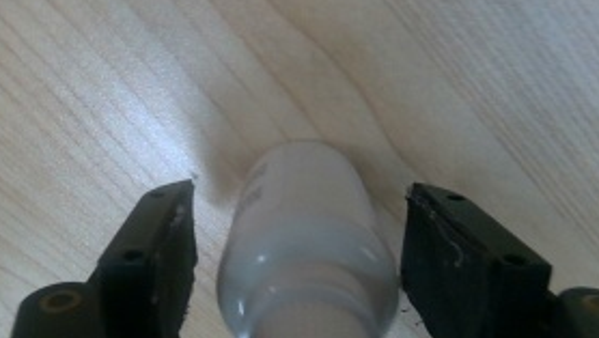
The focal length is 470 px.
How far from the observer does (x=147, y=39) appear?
111mm

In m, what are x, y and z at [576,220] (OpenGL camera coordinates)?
(0.071, -0.014, -0.127)

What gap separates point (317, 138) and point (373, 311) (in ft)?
0.189

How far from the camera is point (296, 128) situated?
0.388 feet

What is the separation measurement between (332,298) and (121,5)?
8.5 cm

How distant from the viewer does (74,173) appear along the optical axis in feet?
0.396

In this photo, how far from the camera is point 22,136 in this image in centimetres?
11.7

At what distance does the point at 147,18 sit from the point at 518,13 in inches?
3.32

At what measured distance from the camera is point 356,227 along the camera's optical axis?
74mm

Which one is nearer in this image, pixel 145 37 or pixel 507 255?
pixel 507 255

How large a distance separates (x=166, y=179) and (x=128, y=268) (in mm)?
57

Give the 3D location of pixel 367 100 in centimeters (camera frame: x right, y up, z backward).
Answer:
(1.6, 1.6, -11.7)

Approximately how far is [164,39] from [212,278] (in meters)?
0.065

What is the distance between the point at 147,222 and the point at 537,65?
0.310 ft

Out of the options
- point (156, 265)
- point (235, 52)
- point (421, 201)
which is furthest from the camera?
point (235, 52)

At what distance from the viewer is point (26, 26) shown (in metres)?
0.109

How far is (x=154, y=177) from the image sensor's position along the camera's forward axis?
12.1 cm

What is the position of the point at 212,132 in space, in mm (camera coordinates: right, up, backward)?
(-22, 9, -118)

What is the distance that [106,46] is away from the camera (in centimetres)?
11.1

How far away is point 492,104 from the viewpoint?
0.118 m

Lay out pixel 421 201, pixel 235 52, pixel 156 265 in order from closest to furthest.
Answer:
1. pixel 156 265
2. pixel 421 201
3. pixel 235 52

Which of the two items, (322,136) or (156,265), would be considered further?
(322,136)

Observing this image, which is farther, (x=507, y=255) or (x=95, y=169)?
(x=95, y=169)
